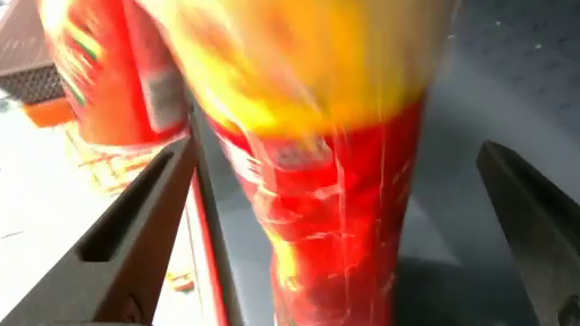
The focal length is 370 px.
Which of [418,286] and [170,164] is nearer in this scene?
[170,164]

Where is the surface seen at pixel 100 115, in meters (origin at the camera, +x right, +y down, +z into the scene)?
(-0.105, -0.027, 0.213)

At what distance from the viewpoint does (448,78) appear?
14.59 inches

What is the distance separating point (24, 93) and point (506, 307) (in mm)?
735

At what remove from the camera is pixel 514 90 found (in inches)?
12.18

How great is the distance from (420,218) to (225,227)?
0.458 feet

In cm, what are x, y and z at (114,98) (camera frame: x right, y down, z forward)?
(-9.5, -3.5, 20.8)

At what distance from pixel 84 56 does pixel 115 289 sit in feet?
0.516

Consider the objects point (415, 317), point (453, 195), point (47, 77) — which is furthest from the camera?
point (47, 77)

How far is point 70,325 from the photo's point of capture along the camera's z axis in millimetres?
65

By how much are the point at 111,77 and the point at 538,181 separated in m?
0.198

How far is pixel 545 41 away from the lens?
10.66 inches

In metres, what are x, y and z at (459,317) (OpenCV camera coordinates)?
(0.099, 0.090, 0.211)

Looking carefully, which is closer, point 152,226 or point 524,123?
point 152,226

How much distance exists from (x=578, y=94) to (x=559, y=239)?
0.241 m

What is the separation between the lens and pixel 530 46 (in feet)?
0.932

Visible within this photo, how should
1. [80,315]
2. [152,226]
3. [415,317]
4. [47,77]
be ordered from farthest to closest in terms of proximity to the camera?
[47,77] > [415,317] > [152,226] > [80,315]

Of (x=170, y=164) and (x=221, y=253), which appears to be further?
(x=221, y=253)

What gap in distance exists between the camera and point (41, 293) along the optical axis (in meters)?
0.072

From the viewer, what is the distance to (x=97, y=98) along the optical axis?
20.7 cm

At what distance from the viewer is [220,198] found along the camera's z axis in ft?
0.955

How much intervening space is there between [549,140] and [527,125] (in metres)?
0.025

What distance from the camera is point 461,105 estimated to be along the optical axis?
34.0 cm
